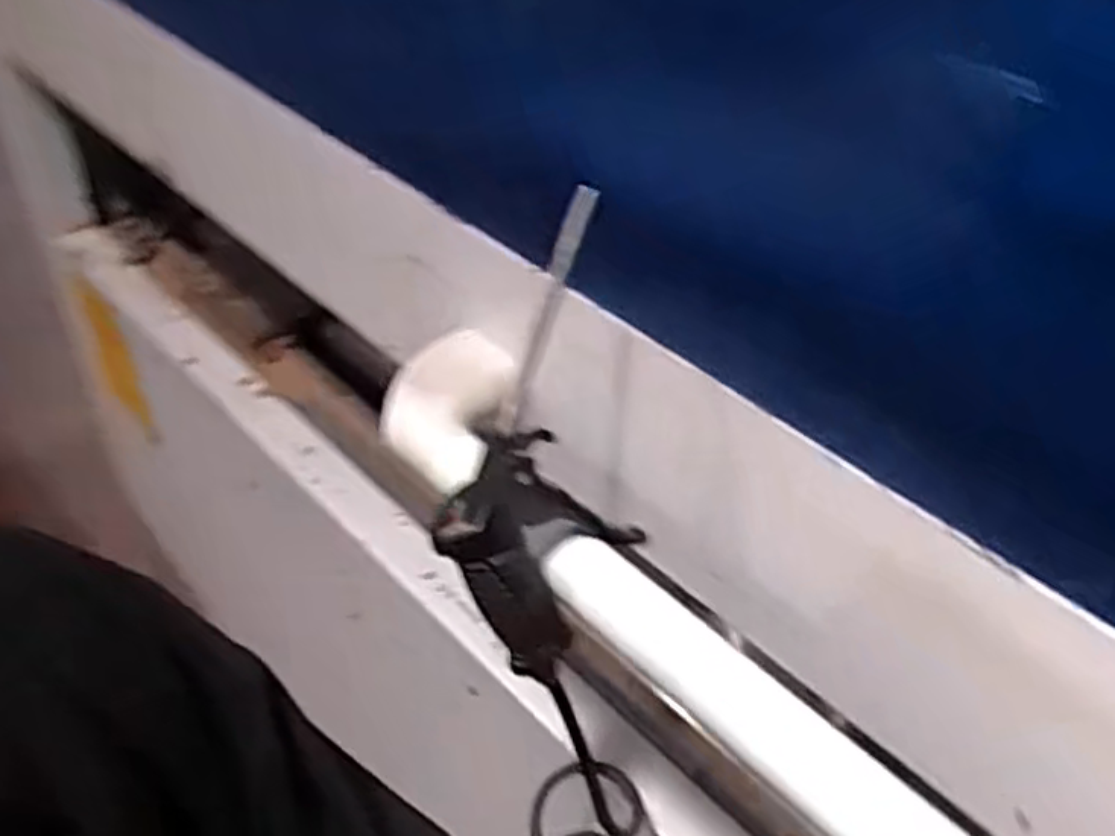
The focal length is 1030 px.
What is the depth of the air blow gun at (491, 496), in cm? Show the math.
Endpoints: (590, 187), (540, 681)
Physical span ≈ 21.6 cm
Apparent span = √((590 - 540)² + (681 - 187)²) = 497 px
Depth = focal length · physical span / apparent span = 1030 · 21.6 / 497 = 44.8 cm
